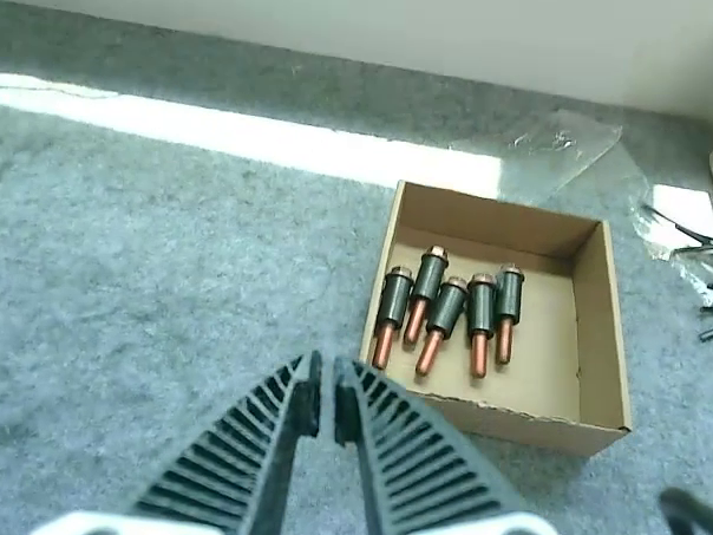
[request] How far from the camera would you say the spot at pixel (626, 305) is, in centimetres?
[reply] It's 38.5 centimetres away.
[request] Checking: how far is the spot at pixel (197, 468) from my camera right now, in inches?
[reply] About 3.5 inches from the camera.
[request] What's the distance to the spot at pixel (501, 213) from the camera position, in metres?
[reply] I'd estimate 0.378 metres.
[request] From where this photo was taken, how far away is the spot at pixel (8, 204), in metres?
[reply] Its depth is about 0.393 metres.
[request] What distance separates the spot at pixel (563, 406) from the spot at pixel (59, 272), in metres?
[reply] Estimated: 0.341 metres.
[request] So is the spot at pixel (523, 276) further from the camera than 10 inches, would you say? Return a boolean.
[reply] true
